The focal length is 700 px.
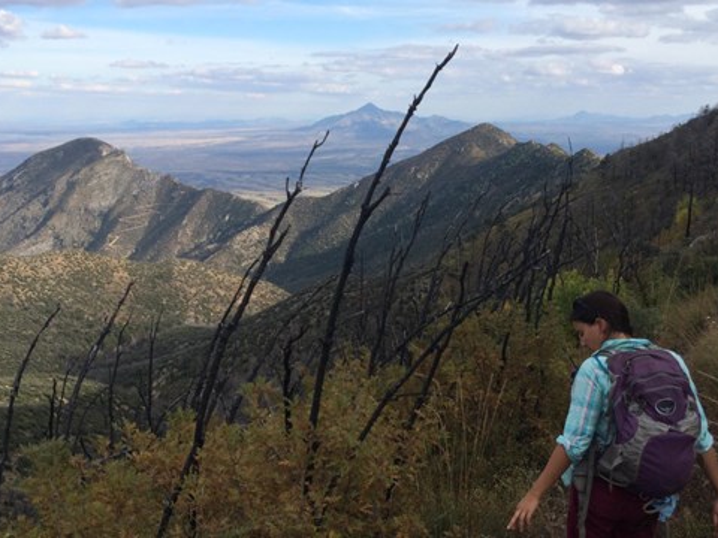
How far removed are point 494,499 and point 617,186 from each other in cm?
5389

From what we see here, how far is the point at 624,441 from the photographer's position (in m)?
3.26

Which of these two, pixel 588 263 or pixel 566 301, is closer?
pixel 566 301

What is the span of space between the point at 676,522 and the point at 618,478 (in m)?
1.43

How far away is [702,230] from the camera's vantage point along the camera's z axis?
23.3 meters

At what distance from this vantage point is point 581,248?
11.6 m

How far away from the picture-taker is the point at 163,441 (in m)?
3.31

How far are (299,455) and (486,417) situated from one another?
7.70 ft

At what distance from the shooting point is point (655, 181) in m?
48.5

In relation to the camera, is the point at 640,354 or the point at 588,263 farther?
the point at 588,263

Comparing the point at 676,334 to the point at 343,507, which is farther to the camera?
the point at 676,334

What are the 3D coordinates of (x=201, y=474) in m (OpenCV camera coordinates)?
(-0.66, 0.86, 2.90)

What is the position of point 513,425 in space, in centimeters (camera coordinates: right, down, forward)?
(123, 125, 559)

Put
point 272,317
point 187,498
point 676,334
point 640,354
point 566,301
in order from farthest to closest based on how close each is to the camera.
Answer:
point 272,317, point 566,301, point 676,334, point 640,354, point 187,498

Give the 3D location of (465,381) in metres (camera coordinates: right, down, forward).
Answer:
(0.82, 0.87, 5.39)

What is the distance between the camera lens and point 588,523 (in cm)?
358

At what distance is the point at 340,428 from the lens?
3.06 meters

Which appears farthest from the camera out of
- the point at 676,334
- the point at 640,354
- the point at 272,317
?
the point at 272,317

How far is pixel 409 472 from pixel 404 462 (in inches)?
2.3

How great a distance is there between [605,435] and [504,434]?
2168mm

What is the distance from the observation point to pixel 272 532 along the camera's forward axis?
2815mm

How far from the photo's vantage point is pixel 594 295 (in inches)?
150

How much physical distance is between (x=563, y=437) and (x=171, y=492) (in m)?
1.85
